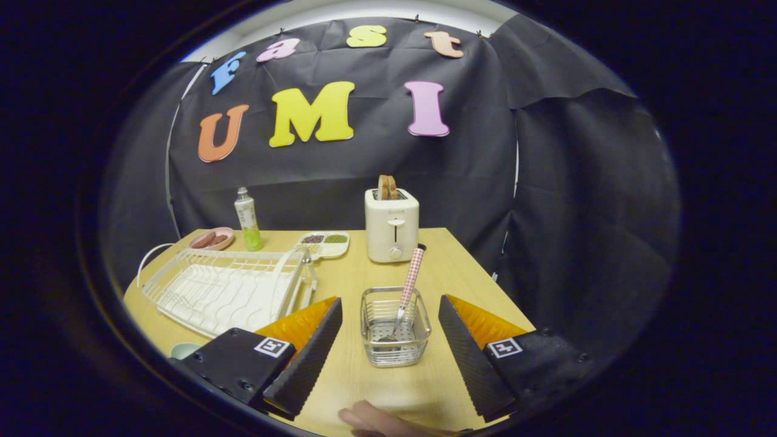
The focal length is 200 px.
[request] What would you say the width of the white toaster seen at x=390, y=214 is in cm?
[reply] 11.9 centimetres
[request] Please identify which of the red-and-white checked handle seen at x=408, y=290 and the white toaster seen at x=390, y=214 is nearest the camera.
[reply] The red-and-white checked handle
